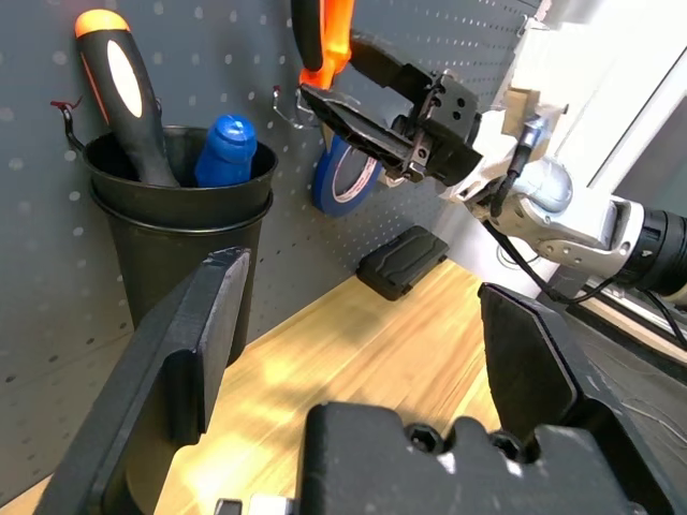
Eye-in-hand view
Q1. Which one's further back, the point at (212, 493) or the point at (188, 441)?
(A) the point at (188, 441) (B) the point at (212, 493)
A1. B

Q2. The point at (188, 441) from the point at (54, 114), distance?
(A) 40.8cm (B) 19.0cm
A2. B

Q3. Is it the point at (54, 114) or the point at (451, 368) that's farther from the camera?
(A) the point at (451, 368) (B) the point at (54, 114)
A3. A

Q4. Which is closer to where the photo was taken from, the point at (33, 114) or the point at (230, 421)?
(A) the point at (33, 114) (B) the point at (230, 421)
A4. A

